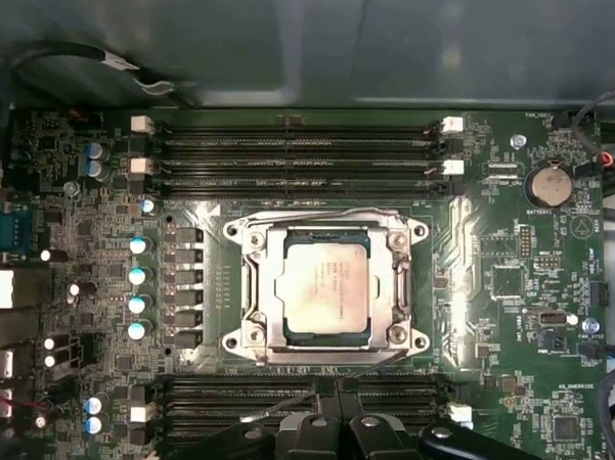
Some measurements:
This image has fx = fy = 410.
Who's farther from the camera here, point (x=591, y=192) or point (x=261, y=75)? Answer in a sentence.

I think point (x=591, y=192).

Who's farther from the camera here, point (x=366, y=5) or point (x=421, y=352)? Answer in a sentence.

I think point (x=421, y=352).

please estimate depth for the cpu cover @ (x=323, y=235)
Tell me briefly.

About 20.4 cm.

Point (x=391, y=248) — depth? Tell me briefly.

About 20.0 cm from the camera.

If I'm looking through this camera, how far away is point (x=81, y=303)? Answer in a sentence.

That's 20.2 cm.

